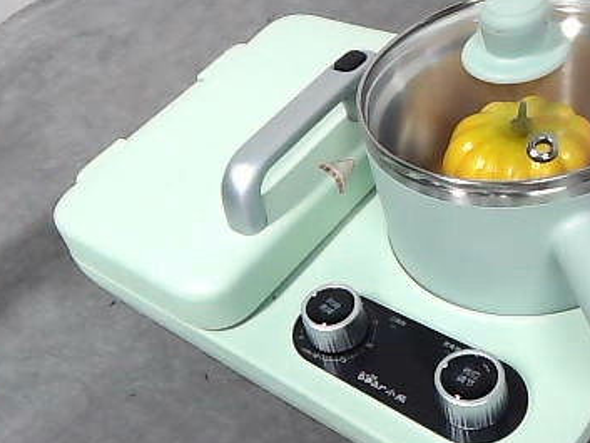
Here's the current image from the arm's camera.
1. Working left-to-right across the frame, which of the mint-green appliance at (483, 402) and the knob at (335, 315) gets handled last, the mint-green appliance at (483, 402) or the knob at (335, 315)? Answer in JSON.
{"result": "the mint-green appliance"}
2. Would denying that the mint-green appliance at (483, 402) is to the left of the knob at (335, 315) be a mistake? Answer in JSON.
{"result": "no"}
